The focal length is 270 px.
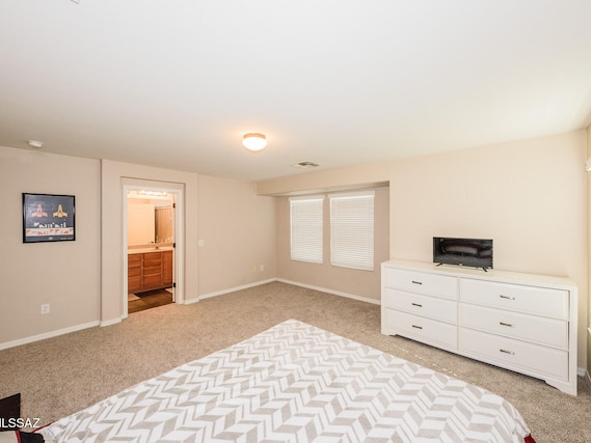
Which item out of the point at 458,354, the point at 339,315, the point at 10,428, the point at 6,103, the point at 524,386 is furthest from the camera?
the point at 339,315

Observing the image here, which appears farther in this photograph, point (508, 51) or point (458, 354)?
point (458, 354)

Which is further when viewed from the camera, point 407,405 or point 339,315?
point 339,315

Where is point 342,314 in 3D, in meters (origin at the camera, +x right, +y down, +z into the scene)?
(0.74, 1.50, 4.32)

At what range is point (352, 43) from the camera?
1385mm

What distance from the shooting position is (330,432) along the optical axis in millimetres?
1305

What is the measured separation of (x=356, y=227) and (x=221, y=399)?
415cm

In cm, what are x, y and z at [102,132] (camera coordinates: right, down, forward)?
(-197, -91, 260)

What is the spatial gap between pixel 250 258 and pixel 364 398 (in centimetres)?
473

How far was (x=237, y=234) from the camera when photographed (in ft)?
18.9

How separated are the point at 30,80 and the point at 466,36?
2.56 m

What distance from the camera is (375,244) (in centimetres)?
496

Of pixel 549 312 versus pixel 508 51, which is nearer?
pixel 508 51

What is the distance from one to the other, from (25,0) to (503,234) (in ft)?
14.0

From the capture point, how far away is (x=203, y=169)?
15.0 ft

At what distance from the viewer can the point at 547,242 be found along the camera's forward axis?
297cm

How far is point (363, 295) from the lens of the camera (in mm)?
5125

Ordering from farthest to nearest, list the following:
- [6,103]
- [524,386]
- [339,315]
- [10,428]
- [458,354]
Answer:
[339,315], [458,354], [524,386], [6,103], [10,428]

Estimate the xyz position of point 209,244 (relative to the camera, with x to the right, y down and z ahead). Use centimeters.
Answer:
(-174, 46, 525)

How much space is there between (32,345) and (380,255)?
5187 millimetres

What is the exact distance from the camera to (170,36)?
50.5 inches

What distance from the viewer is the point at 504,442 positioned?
4.34ft

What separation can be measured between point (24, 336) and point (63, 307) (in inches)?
18.8
